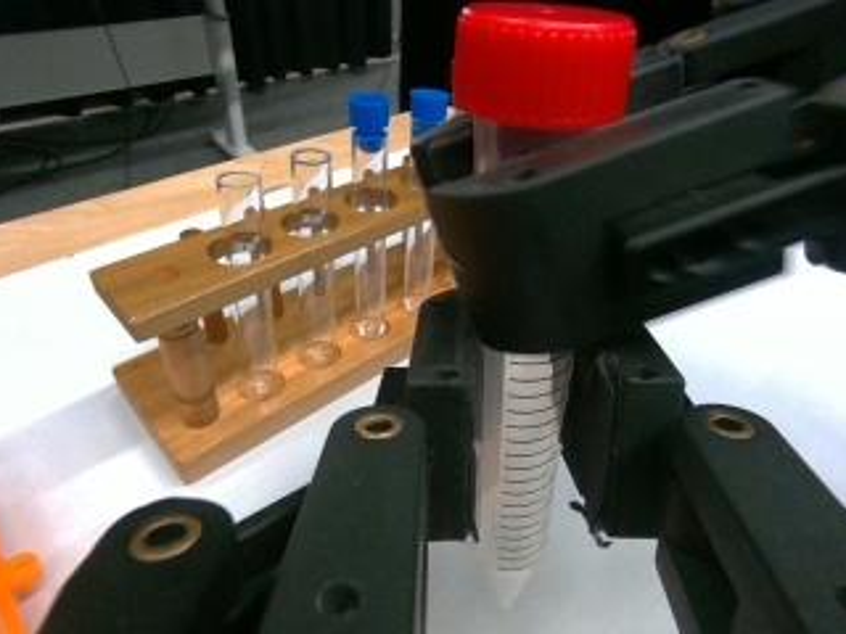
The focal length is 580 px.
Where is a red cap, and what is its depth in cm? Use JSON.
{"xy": [540, 54], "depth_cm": 5.6}
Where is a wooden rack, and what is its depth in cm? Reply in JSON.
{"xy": [162, 286], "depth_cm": 18.7}
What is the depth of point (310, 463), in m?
0.241
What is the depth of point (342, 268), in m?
0.318
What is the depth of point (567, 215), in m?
0.061
